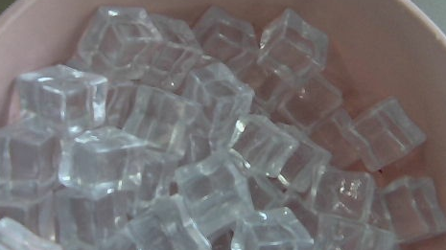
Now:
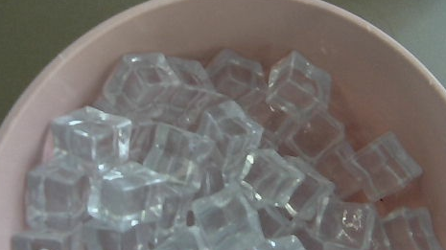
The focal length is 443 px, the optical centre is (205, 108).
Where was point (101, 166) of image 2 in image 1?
[73, 128]
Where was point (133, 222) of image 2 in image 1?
[109, 190]
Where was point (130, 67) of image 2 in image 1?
[108, 21]
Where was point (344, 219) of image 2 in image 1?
[342, 189]
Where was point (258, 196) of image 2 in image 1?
[248, 165]
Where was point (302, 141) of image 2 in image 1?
[296, 108]
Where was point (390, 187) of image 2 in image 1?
[391, 155]
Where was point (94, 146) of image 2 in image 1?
[63, 101]
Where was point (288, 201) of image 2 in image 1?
[280, 172]
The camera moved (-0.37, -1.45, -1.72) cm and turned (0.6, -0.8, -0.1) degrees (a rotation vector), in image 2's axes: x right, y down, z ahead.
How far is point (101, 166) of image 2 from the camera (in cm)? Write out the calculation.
Match in image 1: (73, 128)
Lens distortion: small
Without the rotation = (73, 128) rotated by (-0.6, 0.8, 0.1) degrees = (80, 132)
Disparity in y = 132 - 166 = -34 px
Pixels from centre = 132 - 108 = 24 px
Depth = (focal length * move down - pixels from centre * move ahead) / disparity = (443 * (-1.45) - 24 * (-1.72)) / (-34) = (-642.35 - (-41.28)) / (-34) = -601.07 / (-34) = 17.7 cm
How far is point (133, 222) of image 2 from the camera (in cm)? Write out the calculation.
Match in image 1: (109, 190)
Lens distortion: small
Without the rotation = (109, 190) rotated by (-0.6, 0.8, 0.1) degrees = (115, 194)
Disparity in y = 194 - 222 = -28 px
Pixels from centre = 194 - 108 = 86 px
Depth = (focal length * move down - pixels from centre * move ahead) / disparity = (443 * (-1.45) - 86 * (-1.72)) / (-28) = (-642.35 - (-147.92)) / (-28) = -494.43 / (-28) = 17.7 cm
